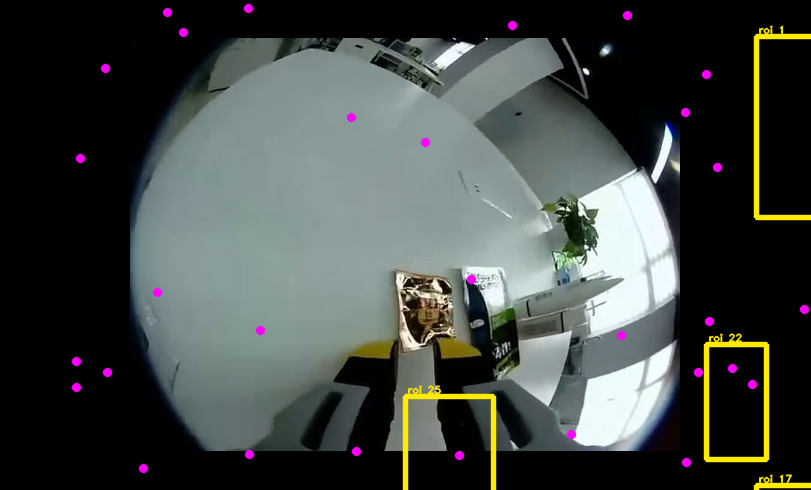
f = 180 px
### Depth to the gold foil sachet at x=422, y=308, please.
14.2 cm.

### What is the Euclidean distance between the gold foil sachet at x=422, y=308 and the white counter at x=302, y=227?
10.8 cm.

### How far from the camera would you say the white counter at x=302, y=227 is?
10.4 cm.

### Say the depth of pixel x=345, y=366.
7.4 cm.

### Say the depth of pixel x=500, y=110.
198.0 cm.

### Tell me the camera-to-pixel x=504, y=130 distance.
203.0 cm.

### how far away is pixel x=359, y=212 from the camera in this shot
13.6 cm.

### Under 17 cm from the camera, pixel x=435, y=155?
No.

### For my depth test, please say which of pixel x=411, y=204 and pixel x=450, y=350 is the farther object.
Pixel x=411, y=204.

